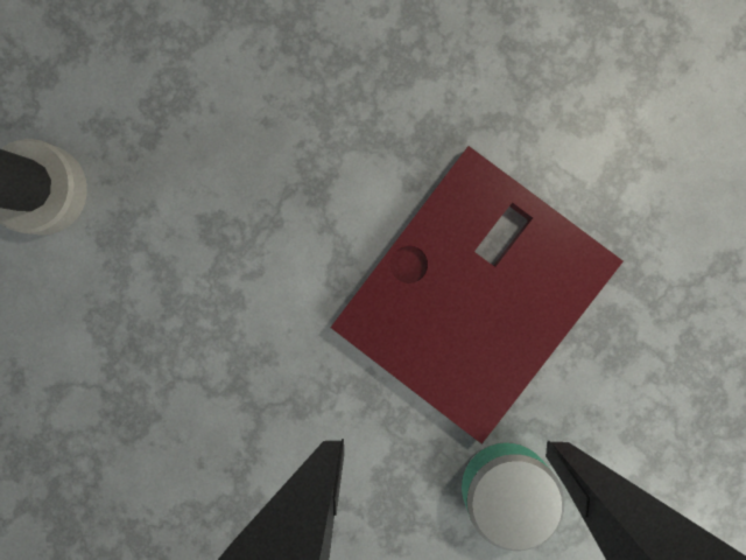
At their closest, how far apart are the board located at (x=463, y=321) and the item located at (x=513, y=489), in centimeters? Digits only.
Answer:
0.9
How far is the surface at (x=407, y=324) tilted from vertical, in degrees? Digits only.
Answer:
90
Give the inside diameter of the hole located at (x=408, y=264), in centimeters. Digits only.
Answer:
3.5
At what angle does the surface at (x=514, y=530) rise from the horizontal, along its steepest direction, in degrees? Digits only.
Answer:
0
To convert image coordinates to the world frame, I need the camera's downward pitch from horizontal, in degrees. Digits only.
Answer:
88
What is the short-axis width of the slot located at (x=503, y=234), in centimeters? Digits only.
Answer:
2.4
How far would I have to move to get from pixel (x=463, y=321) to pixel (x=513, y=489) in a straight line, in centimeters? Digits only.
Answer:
15.1
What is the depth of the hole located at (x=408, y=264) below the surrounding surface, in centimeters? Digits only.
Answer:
0.7
